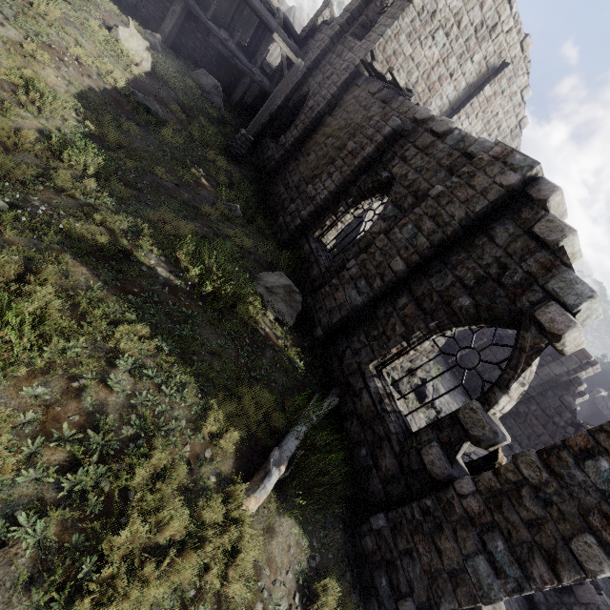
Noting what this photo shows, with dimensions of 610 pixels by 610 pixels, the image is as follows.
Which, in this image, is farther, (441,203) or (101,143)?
(101,143)

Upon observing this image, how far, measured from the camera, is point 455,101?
47.4 ft

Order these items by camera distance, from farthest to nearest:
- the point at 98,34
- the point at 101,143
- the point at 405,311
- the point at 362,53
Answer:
the point at 362,53, the point at 98,34, the point at 101,143, the point at 405,311

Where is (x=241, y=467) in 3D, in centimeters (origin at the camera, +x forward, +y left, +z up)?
(446, 93, -238)

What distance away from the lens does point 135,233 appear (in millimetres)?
6293

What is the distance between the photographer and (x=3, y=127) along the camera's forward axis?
19.9 ft

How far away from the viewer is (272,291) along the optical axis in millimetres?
7844

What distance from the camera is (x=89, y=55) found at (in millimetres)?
9250

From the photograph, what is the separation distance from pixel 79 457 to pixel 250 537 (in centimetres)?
226

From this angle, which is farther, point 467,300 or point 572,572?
point 467,300

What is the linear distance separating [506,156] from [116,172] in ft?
29.3

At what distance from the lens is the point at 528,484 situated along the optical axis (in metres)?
4.18

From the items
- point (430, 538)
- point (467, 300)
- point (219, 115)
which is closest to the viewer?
point (430, 538)

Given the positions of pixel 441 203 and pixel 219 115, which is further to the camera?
pixel 219 115

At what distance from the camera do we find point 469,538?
441cm

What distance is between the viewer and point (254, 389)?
206 inches

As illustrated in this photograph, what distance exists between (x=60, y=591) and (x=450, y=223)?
772cm

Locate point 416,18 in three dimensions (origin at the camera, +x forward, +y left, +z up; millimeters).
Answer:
(11664, -4246, 10953)

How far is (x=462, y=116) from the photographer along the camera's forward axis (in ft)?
48.1

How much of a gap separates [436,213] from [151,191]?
24.7 ft

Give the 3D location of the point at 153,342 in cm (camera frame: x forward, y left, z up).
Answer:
(445, 220, -55)

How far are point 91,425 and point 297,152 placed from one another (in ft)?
44.1

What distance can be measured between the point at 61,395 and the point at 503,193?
782 cm
